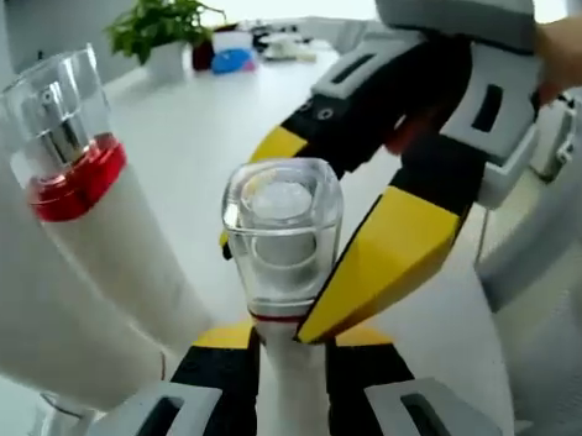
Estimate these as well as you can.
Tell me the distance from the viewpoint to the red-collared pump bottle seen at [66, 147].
Around 5.7 cm
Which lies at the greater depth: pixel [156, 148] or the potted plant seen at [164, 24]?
The potted plant seen at [164, 24]
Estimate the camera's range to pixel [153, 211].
Around 24.0 cm
